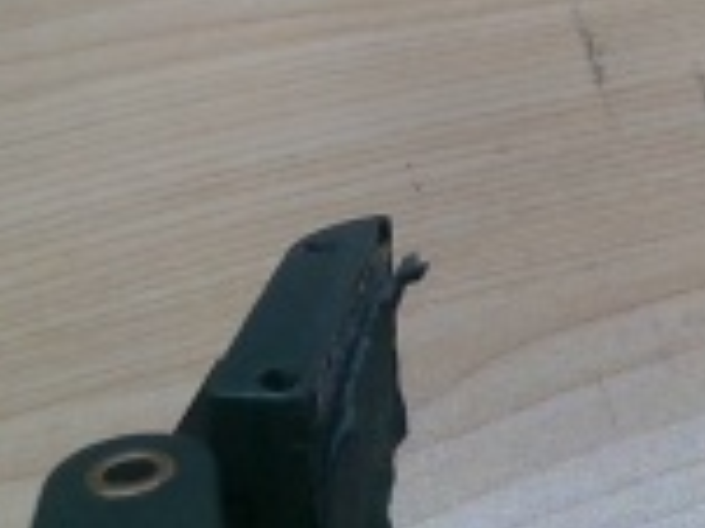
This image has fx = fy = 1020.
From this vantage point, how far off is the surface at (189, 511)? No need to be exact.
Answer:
roughly 7 centimeters
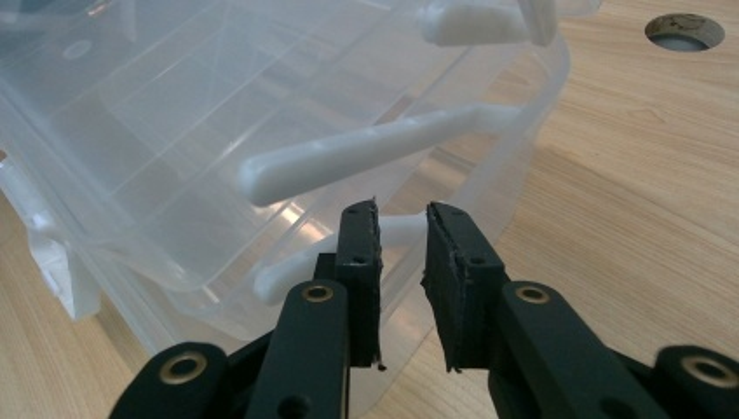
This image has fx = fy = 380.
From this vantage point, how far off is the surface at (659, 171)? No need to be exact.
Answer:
roughly 23 centimeters
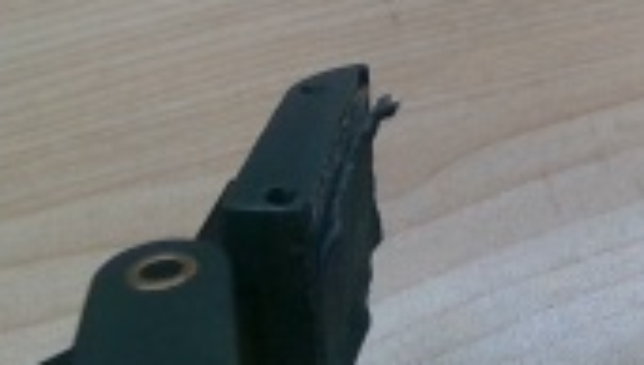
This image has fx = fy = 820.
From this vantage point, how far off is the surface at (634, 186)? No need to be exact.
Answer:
roughly 17 centimeters
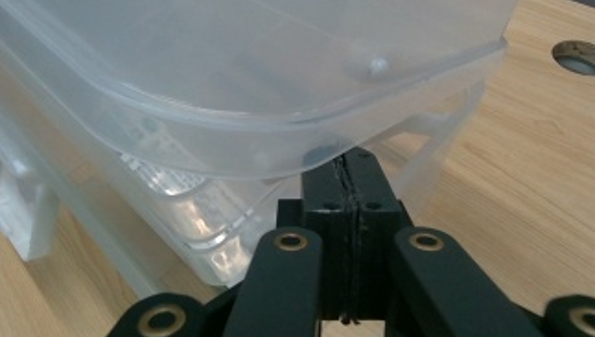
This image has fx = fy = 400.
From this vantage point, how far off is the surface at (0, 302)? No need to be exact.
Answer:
roughly 25 centimeters
